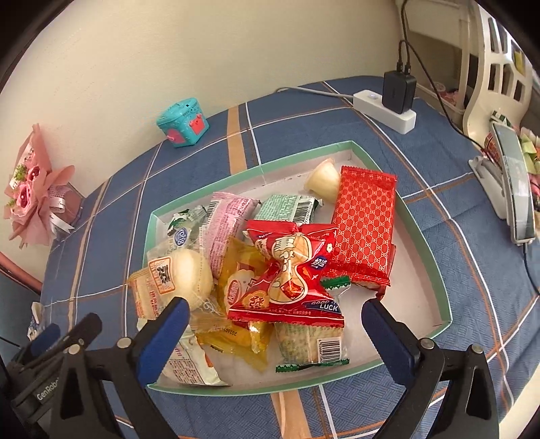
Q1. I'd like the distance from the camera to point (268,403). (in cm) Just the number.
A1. 14.3

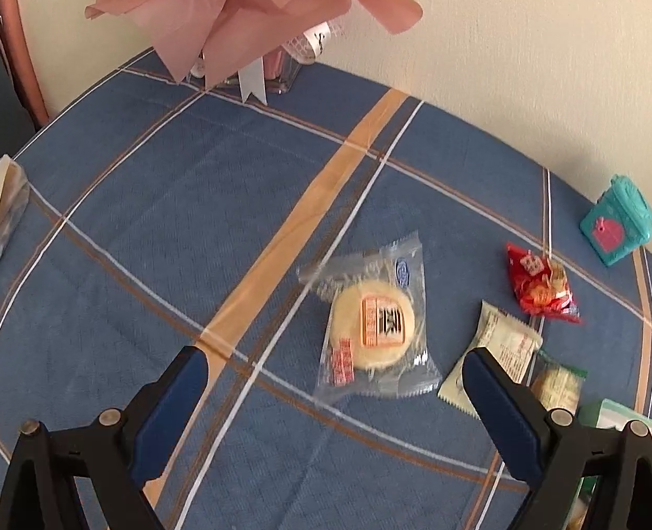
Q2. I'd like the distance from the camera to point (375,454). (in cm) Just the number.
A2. 18.4

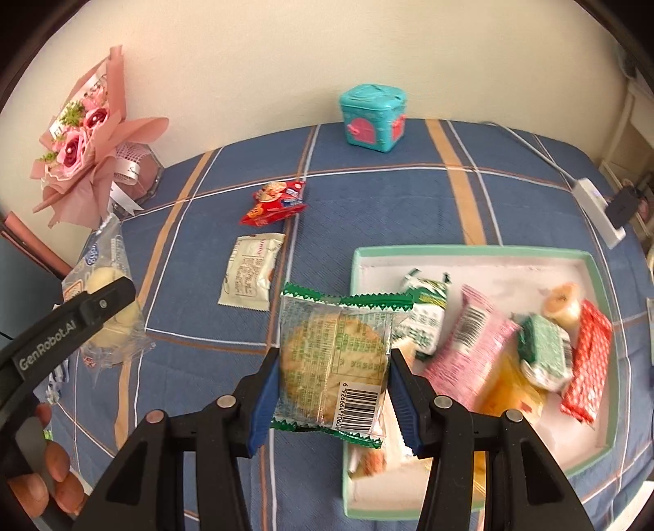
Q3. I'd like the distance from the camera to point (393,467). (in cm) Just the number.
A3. 13.9

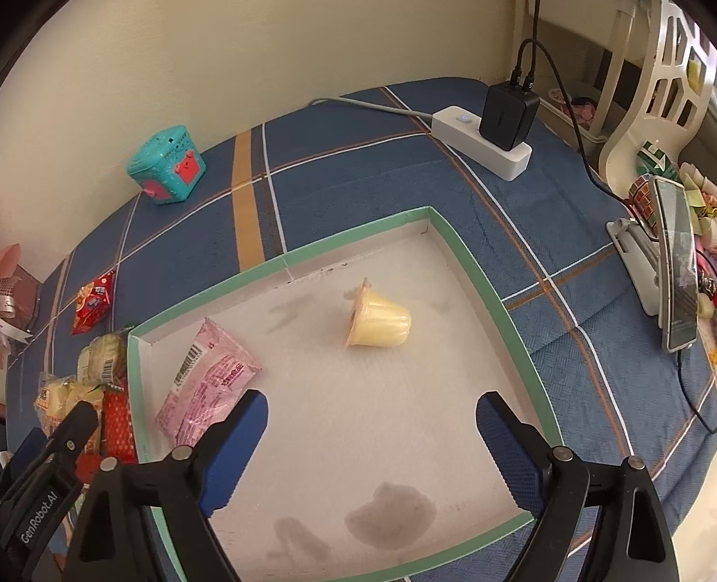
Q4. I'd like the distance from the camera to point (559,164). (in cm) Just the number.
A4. 27.0

